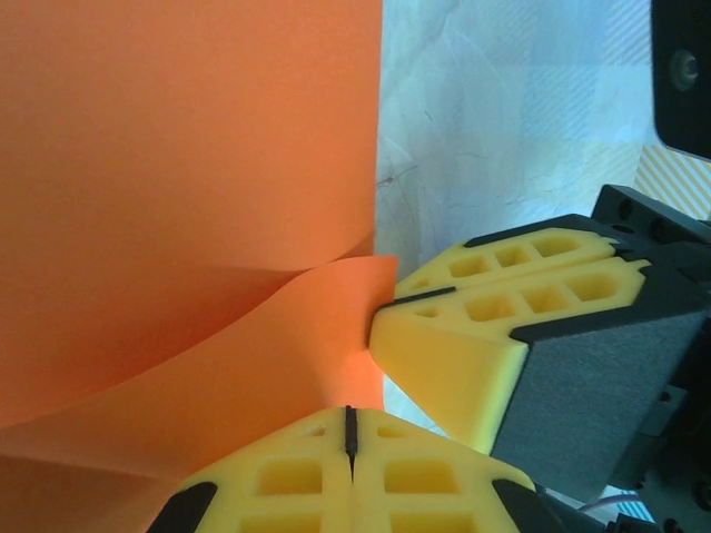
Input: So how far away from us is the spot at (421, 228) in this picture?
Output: 0.135 m.
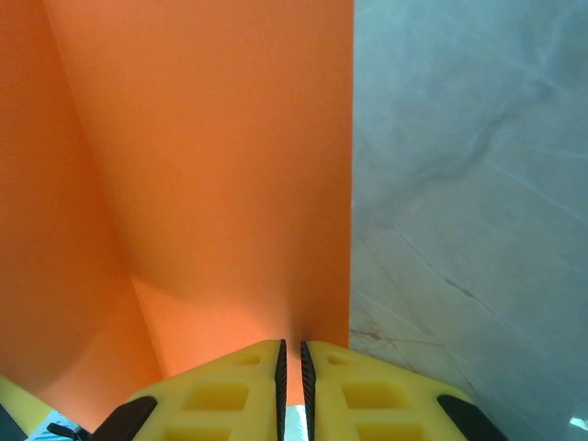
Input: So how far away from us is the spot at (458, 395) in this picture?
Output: 0.064 m.
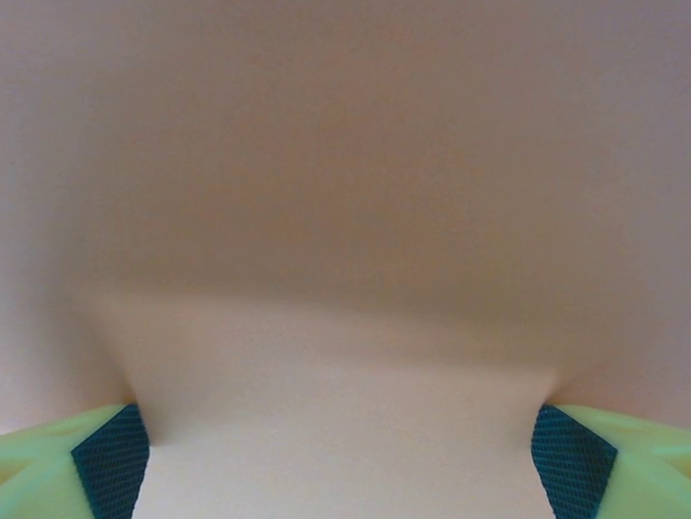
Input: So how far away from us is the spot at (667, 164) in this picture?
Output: 0.064 m.
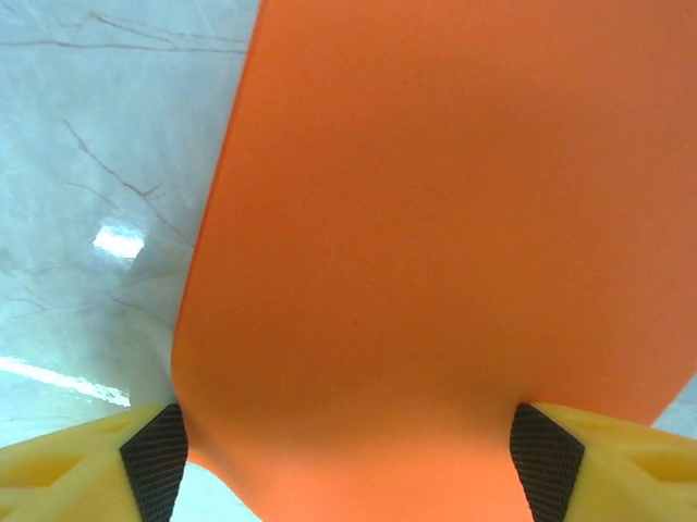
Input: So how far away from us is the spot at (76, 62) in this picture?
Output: 0.065 m.
